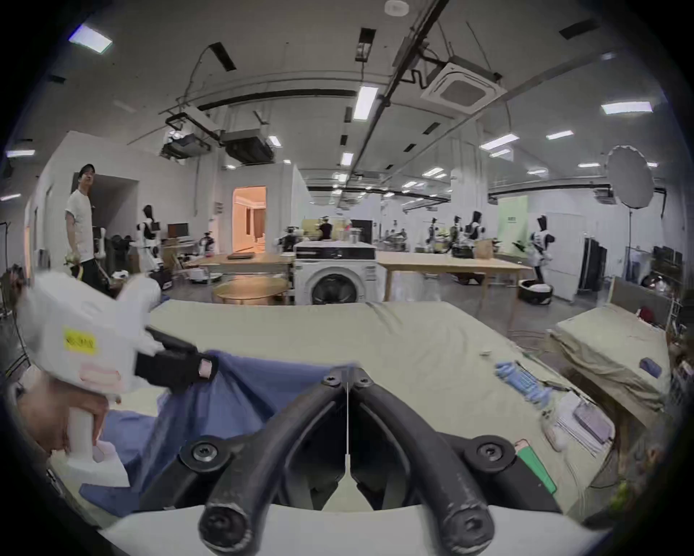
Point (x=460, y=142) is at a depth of sixteen feet.
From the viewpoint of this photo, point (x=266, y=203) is nineteen feet away.
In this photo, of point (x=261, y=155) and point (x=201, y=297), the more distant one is point (x=261, y=155).
